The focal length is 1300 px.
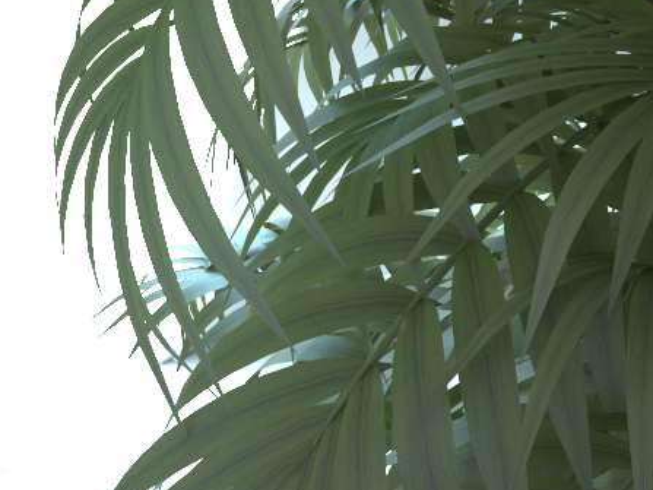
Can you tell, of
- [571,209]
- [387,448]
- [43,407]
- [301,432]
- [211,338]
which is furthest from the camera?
[43,407]

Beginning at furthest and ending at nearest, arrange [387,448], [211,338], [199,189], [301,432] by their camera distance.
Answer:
1. [211,338]
2. [387,448]
3. [301,432]
4. [199,189]

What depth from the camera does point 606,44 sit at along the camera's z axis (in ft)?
1.31

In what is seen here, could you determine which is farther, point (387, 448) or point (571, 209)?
point (387, 448)

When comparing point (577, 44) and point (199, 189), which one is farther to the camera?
point (577, 44)

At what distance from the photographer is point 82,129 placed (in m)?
0.42

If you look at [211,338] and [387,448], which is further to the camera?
[211,338]

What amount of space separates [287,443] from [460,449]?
5 cm

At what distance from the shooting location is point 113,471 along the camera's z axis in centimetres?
234

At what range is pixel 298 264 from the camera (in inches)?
16.2

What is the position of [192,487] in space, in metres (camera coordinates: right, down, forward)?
(-0.04, 0.07, 0.39)

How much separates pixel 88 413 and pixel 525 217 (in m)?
2.23

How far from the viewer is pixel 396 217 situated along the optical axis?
0.41 m

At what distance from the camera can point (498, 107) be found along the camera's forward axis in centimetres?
43

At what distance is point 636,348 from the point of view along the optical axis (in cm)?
36

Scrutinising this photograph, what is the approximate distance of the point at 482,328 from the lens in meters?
0.38

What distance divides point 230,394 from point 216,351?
2 cm

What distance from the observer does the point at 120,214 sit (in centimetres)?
39

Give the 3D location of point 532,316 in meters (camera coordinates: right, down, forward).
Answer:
(0.05, 0.02, 0.34)

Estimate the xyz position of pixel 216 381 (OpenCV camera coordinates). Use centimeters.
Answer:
(-3, 4, 37)

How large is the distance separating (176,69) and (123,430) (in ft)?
2.29

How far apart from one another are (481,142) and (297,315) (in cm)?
9

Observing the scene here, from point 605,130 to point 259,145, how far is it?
9 cm
